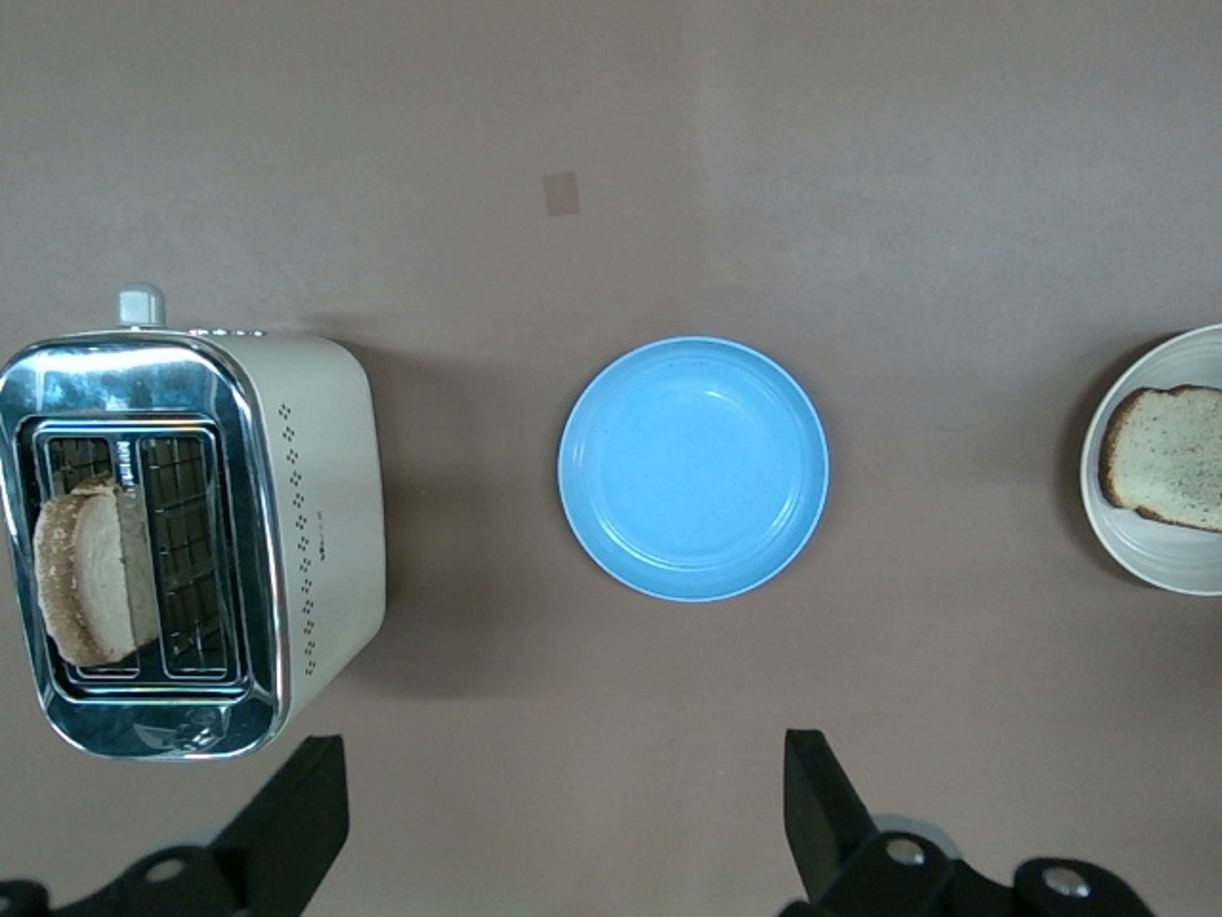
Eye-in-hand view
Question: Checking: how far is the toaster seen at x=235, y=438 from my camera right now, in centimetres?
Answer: The toaster seen at x=235, y=438 sits about 40cm away.

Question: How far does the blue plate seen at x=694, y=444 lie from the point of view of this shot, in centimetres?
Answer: 56cm.

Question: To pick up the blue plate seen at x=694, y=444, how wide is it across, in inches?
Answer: 8in or so.

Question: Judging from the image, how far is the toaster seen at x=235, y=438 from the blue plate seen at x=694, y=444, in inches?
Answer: It's about 12in.

